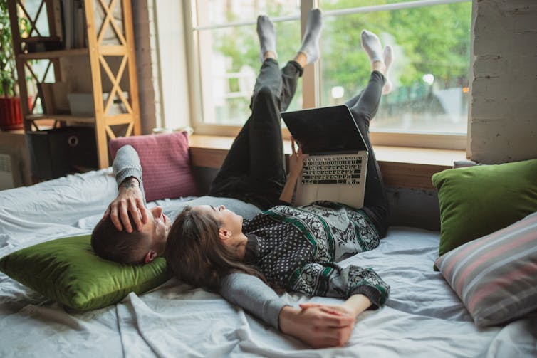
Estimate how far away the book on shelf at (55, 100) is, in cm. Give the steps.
Opposite edges: (38, 92), (68, 92)
Actual span ≈ 18.4 cm
Span in pixels = 68 - 38 = 30 px
Focal length ≈ 520 px
Depth = focal length * actual span / span in pixels = 520 * 18.4 / 30 = 318.9 cm
